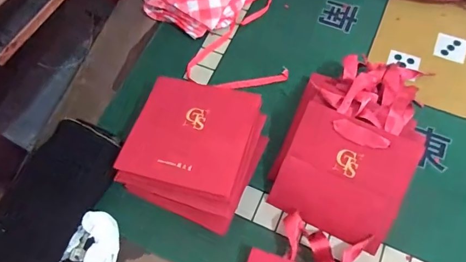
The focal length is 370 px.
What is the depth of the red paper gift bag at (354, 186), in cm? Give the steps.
Edges: (406, 126), (354, 243)
Physical span ≈ 15.1 cm
Span in pixels = sqrt((406 - 354)^2 + (243 - 126)^2) = 128 px
Distance from the camera = focal length * physical span / span in pixels = 370 * 15.1 / 128 = 43.6 cm
